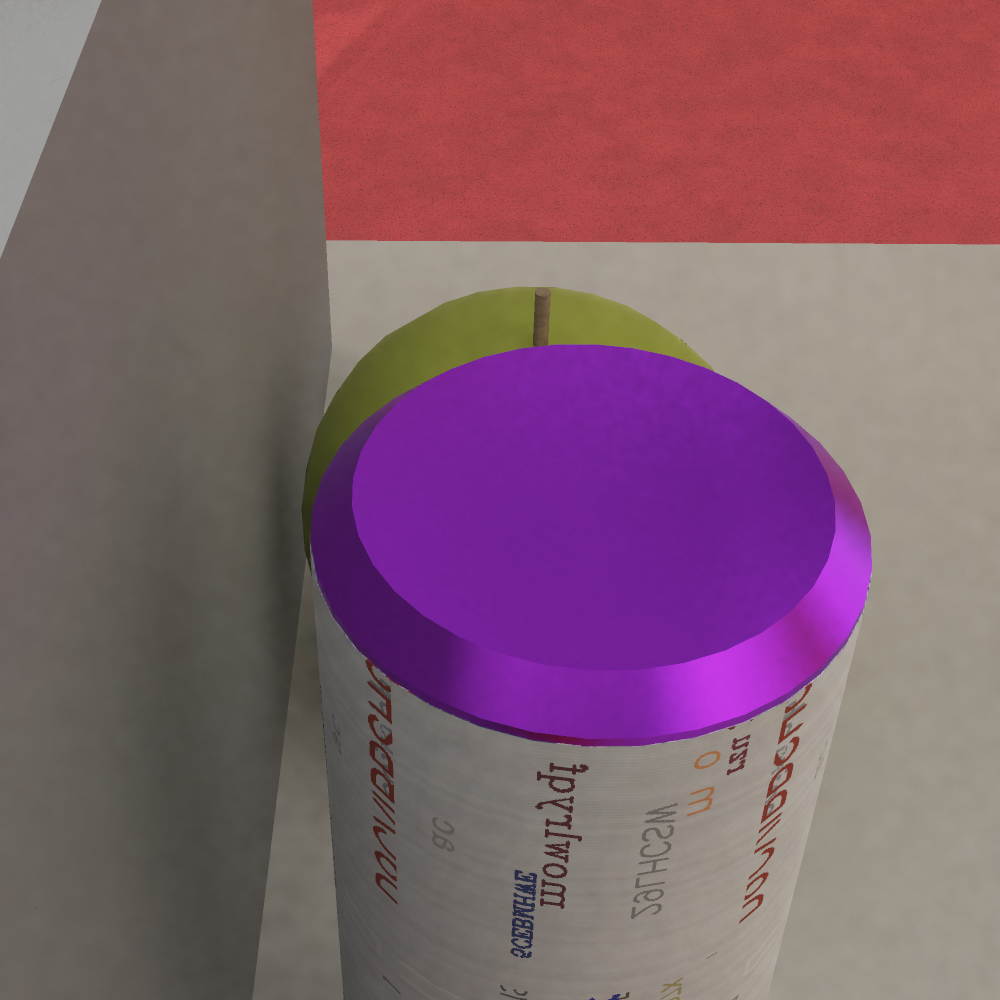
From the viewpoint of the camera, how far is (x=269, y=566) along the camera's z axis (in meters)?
0.28

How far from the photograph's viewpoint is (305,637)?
321mm

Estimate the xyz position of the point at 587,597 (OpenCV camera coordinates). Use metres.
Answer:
(0.008, 0.008, 0.144)

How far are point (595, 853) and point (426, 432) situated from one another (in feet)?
0.14

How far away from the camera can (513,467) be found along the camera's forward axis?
15.6 cm

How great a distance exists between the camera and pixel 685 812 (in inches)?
5.74

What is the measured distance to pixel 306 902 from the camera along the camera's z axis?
276mm

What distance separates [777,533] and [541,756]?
0.03m

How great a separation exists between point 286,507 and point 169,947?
0.12 m

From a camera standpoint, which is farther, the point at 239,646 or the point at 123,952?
the point at 239,646

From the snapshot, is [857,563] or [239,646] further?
[239,646]

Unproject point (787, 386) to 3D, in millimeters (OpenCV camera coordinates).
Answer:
(67, -26, 382)

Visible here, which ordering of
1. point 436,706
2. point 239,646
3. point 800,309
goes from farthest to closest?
1. point 800,309
2. point 239,646
3. point 436,706

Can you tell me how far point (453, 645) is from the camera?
0.459 ft

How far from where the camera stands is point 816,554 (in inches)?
5.84

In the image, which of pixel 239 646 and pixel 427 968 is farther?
pixel 239 646

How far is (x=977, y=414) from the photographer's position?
1.235 feet

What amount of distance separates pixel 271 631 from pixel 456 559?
0.14 metres

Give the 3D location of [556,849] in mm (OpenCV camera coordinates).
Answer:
(5, 31, 148)

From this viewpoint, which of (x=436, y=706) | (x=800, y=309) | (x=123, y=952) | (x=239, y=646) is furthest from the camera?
(x=800, y=309)

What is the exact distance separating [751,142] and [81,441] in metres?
1.74

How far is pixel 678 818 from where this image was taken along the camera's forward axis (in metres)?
0.15
